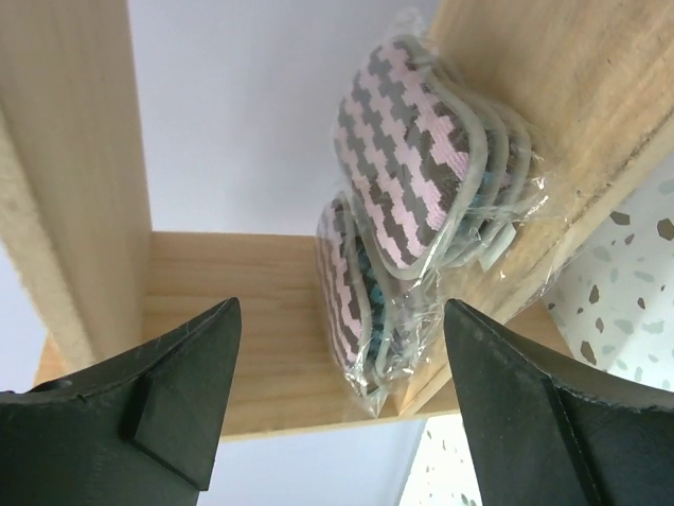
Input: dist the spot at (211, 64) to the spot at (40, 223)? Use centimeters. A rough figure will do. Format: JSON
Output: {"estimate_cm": 34}
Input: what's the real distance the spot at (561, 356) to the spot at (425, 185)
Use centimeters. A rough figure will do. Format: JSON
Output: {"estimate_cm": 11}
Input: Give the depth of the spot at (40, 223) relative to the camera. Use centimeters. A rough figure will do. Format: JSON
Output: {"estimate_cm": 13}
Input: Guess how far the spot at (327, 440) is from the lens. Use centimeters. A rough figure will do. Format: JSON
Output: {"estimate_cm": 70}
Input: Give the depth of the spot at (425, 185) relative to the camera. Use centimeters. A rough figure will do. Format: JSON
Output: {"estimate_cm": 19}
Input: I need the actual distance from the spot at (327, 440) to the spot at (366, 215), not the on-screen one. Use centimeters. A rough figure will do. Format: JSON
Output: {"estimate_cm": 57}
